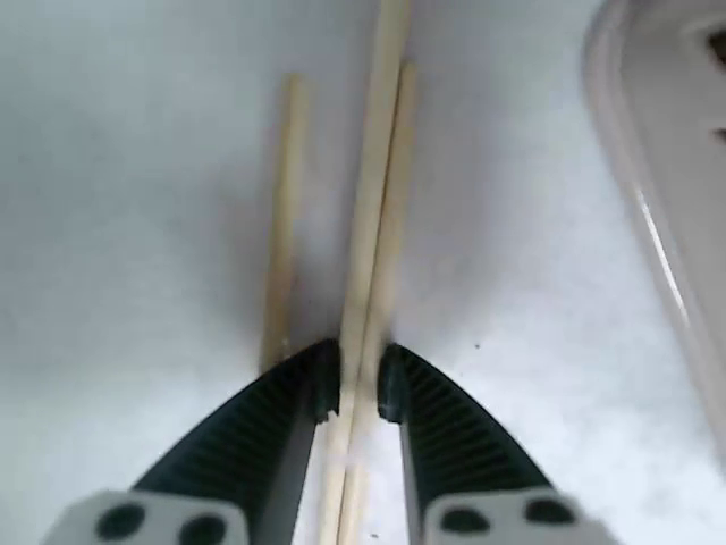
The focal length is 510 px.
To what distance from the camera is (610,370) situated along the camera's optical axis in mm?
124

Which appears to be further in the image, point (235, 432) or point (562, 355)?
point (562, 355)

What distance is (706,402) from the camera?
0.418ft

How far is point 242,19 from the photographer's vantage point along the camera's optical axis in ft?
0.315

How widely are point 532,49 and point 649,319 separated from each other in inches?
2.64

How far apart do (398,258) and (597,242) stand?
4.4 cm

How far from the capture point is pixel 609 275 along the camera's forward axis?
0.116m

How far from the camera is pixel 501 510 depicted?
0.241ft

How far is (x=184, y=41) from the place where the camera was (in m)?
0.097

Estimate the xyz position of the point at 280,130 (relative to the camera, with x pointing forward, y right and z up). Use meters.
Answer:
(0.103, -0.019, 0.029)

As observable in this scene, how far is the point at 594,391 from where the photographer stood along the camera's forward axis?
125mm

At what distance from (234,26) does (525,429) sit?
0.363 ft

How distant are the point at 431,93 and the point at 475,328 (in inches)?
2.07

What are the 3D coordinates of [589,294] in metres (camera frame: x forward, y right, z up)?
(0.117, 0.049, -0.005)

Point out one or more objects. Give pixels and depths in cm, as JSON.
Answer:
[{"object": "basket", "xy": [668, 172], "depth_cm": 10.4}]

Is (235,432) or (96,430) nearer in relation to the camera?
(235,432)

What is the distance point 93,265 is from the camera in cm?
10.9
